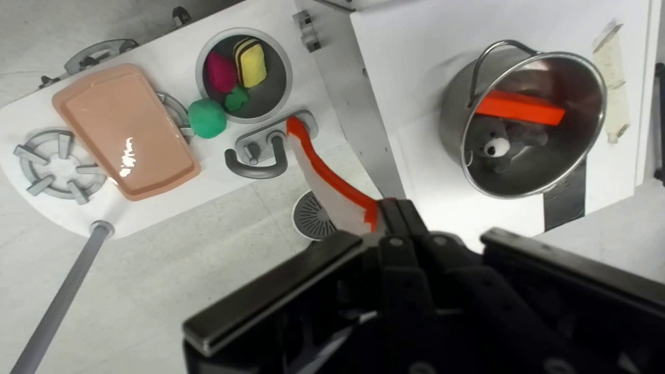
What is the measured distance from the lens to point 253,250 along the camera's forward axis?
1419 millimetres

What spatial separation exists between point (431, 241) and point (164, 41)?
628 mm

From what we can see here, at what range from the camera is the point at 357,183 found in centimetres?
132.1

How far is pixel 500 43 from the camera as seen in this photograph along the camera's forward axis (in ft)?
0.916

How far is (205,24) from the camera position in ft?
2.019

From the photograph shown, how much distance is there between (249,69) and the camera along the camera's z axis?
0.669 metres

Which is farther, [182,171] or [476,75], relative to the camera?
[182,171]

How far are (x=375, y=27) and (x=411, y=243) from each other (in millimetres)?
221

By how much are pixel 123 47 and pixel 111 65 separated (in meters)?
0.052

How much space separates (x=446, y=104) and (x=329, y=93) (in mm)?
403

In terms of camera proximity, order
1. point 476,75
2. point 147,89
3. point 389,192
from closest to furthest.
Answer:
1. point 476,75
2. point 389,192
3. point 147,89

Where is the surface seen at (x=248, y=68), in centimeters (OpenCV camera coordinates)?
(-14.5, -20.7, 66.7)

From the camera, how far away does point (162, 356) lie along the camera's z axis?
161.0 cm

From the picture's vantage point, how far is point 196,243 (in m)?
1.364

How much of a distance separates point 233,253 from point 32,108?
883mm

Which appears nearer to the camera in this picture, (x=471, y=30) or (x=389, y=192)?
(x=471, y=30)

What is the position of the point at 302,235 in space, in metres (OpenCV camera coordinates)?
(-0.106, 0.177, 1.392)

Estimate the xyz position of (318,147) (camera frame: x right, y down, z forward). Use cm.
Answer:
(-2.6, -7.8, 75.5)

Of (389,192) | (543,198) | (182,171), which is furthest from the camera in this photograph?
(182,171)

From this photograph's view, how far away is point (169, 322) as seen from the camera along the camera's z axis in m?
1.519

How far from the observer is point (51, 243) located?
1.262 metres

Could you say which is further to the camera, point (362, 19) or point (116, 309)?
point (116, 309)

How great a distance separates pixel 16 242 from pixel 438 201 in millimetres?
1427
